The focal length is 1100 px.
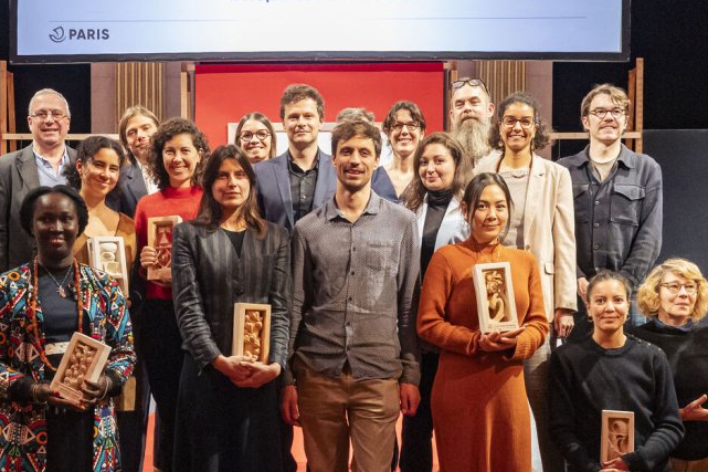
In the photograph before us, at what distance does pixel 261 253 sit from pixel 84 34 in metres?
1.77

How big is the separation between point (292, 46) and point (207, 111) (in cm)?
327

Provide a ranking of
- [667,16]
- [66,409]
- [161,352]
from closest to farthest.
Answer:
1. [66,409]
2. [161,352]
3. [667,16]

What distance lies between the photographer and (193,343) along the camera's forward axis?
11.8 feet

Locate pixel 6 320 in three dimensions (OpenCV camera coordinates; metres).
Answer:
(-1.08, 0.26, 3.34)

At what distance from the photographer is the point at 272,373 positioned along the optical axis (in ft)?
11.6

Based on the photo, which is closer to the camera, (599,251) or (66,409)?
(66,409)

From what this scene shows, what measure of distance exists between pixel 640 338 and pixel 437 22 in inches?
66.8

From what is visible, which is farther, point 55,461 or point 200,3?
point 200,3

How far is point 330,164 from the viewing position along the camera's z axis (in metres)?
4.51

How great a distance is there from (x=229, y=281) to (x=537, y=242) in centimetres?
119

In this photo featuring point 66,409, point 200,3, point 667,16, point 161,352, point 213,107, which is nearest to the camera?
point 66,409

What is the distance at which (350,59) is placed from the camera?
487 cm

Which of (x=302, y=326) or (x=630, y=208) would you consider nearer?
(x=302, y=326)

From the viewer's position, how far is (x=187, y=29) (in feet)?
16.1

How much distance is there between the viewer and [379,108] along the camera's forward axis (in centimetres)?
811

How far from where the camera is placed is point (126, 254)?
407cm

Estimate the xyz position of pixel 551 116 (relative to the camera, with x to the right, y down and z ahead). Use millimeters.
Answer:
(2085, -1251, 11939)

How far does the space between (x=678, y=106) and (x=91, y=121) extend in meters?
6.45

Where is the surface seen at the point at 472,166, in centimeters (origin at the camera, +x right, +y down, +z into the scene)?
(46, -27, 441)

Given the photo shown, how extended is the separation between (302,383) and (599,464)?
107 cm

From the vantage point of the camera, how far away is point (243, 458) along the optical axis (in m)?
3.62

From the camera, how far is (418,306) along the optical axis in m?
3.91
